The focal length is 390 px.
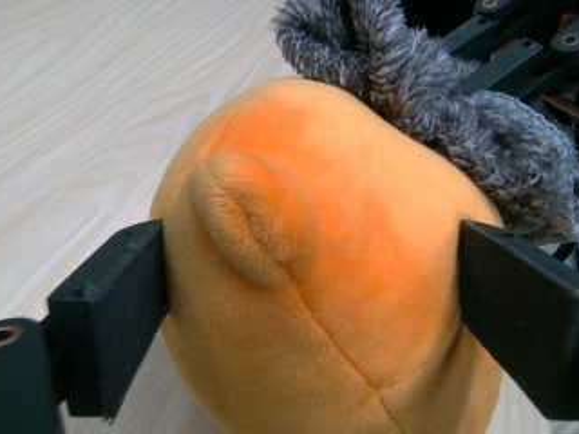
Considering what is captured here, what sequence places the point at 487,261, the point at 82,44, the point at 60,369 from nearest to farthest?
the point at 60,369
the point at 487,261
the point at 82,44

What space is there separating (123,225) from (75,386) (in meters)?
0.140

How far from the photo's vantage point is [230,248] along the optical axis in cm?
7.5

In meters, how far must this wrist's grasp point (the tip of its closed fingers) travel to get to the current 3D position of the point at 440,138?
0.050

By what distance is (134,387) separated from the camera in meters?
0.145

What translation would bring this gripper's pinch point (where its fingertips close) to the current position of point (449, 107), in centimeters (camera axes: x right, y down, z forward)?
(4.1, -3.9, 0.4)

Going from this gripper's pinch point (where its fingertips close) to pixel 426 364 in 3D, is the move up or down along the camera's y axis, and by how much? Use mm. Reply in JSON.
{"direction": "down", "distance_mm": 24}

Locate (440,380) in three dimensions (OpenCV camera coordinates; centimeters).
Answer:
(3.2, 3.5, 8.5)

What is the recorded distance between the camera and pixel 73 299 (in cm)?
6.0

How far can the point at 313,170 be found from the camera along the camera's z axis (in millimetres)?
80

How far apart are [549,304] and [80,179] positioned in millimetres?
213

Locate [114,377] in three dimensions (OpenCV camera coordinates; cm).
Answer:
(-3.0, 2.8, 6.7)

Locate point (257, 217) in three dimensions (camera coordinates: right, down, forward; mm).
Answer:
(-6, 0, 73)

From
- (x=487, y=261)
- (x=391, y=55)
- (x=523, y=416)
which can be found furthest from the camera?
(x=523, y=416)

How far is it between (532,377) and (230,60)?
308 mm

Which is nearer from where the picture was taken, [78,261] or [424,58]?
[424,58]

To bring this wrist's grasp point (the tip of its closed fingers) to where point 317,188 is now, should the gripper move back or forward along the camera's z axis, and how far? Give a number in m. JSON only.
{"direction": "back", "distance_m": 0.034}

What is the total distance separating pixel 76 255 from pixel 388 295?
0.153 meters

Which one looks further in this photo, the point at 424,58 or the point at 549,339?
the point at 424,58

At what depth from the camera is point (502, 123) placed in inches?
4.56

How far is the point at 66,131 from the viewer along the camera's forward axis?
9.07 inches

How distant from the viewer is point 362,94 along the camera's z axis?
122 millimetres

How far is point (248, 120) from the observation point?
86 mm

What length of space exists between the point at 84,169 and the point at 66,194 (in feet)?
0.068

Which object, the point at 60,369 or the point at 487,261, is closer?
the point at 60,369

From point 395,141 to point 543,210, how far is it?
6.3cm

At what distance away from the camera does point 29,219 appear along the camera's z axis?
185 millimetres
